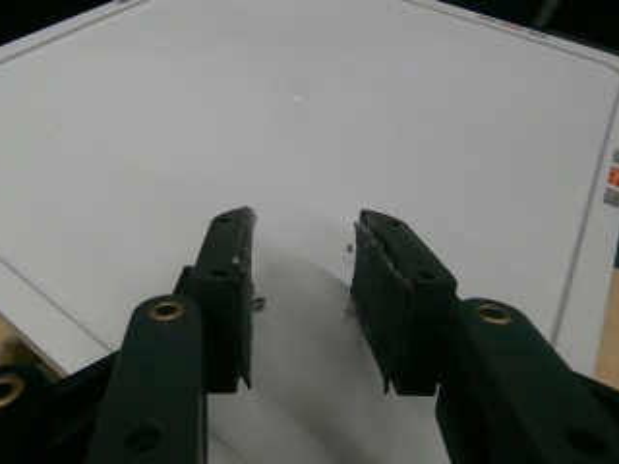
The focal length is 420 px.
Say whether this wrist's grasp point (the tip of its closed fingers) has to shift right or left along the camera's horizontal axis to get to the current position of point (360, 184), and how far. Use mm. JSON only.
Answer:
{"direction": "right", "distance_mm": 19}

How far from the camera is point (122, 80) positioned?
0.170 meters

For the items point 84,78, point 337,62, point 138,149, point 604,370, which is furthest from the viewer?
point 604,370

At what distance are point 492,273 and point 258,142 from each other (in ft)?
0.292

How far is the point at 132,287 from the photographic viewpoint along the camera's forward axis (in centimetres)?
11.0

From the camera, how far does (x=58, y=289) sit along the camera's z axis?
0.346 feet

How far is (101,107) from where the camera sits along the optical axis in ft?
0.513

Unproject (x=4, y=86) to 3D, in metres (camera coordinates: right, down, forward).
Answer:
(-0.123, -0.059, 0.158)

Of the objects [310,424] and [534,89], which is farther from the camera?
[534,89]

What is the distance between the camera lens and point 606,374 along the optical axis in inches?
11.86

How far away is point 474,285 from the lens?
124 mm

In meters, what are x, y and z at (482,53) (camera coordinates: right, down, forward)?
(0.085, -0.089, 0.216)

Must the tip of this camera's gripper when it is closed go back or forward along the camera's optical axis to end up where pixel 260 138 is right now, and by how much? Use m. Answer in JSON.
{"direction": "forward", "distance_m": 0.043}

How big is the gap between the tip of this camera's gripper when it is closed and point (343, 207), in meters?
0.032

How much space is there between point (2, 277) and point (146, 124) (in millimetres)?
76

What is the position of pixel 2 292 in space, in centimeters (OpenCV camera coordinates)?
(-7.7, 1.5, 9.8)

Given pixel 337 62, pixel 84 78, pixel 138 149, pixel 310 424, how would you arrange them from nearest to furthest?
pixel 310 424
pixel 138 149
pixel 84 78
pixel 337 62

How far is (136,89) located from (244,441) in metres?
0.141

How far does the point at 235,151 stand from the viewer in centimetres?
15.0

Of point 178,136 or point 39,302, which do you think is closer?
point 39,302

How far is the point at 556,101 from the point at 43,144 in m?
0.209

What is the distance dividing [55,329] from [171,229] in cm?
4.2

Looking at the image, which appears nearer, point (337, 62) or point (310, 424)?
point (310, 424)

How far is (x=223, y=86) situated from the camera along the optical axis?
17.5 centimetres

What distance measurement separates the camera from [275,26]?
0.699ft

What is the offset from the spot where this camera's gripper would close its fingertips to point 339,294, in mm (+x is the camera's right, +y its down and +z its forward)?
(10, 11, 5)

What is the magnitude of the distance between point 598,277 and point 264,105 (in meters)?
0.126
